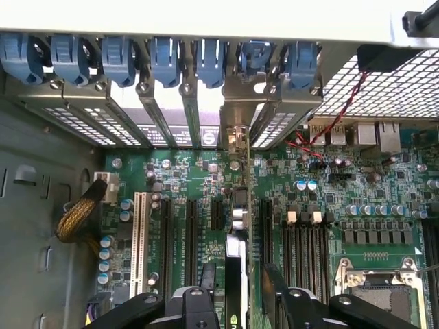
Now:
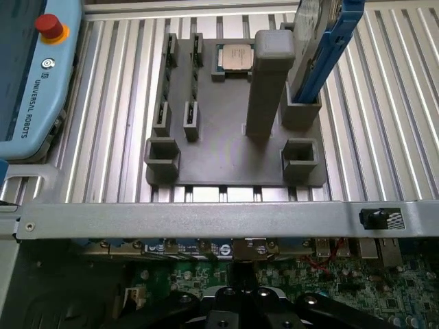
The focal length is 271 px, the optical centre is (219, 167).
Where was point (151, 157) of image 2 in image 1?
hidden
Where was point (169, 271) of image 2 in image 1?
[145, 159]
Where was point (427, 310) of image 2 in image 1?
[413, 199]
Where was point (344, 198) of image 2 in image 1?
hidden
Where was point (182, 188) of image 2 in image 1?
hidden
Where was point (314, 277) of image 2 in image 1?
[304, 168]
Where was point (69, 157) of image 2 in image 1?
hidden
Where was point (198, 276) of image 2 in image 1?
[178, 165]
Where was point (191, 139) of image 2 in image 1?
hidden
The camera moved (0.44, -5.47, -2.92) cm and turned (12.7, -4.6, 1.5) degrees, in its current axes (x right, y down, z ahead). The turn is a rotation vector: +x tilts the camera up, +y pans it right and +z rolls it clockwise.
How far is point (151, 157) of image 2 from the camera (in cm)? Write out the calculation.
In image 1: hidden, so can't triangulate
Depth by eye ~ 29.3 cm
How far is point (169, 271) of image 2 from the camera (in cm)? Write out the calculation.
In image 1: (145, 159)
Lens distortion: small
Corrected for the turn = (145, 159) rotated by (-12.7, 4.6, -1.5) degrees = (167, 221)
Disparity in y = 221 - 271 = -50 px
Pixels from centre = 221 - 167 = 54 px
Depth = (focal length * move down - pixels from centre * move ahead) / disparity = (271 * (-5.47) - 54 * (-2.92)) / (-50) = (-1482.37 - (-157.68)) / (-50) = -1324.69 / (-50) = 26.5 cm
